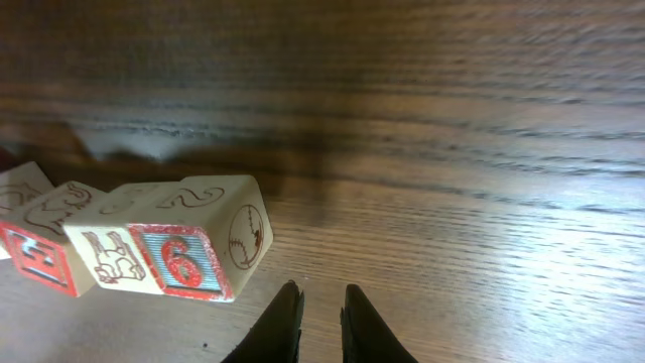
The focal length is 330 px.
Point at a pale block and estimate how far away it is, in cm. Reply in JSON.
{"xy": [97, 231], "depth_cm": 10.3}
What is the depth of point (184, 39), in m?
0.10
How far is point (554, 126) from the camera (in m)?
0.08
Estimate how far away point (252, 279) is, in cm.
13.9
